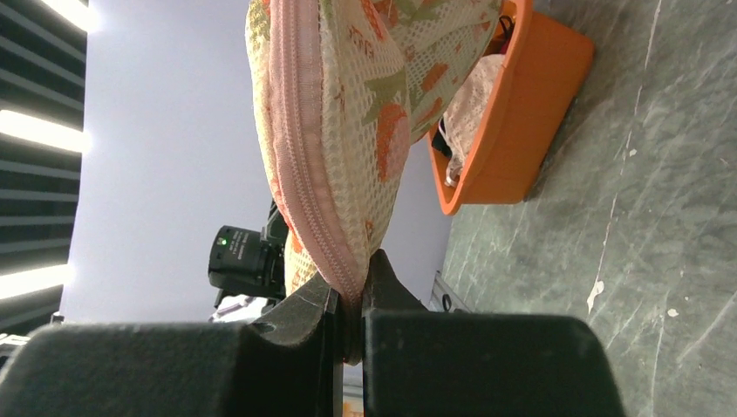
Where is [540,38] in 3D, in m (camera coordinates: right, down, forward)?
(0.176, -0.174, 0.381)

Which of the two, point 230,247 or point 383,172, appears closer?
point 383,172

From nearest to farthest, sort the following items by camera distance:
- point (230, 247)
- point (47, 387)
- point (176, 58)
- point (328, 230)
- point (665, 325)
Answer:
point (47, 387), point (328, 230), point (665, 325), point (230, 247), point (176, 58)

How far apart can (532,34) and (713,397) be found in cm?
33.2

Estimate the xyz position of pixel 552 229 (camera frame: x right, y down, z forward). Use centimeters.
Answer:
(21.6, 2.5, 43.8)

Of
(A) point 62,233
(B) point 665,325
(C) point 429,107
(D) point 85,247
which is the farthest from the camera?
(A) point 62,233

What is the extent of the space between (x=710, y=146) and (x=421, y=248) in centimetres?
64.9

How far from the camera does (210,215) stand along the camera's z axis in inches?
34.70

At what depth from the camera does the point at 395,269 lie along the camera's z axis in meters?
0.888

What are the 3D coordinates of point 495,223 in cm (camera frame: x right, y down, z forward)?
(20.5, 2.5, 60.4)

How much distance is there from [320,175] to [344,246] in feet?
0.065

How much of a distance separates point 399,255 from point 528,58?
22.40 inches

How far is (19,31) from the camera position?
2.160 m

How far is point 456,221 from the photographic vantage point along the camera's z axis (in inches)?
32.07

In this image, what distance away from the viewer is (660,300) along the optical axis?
0.903 feet

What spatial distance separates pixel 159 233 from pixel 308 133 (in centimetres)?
93.9

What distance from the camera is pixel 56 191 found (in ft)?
7.438

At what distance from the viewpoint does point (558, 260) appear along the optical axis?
0.414m

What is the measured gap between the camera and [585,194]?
0.387m

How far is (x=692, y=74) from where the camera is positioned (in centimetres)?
28.3

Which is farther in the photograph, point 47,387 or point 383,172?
point 383,172

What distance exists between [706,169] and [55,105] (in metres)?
3.202
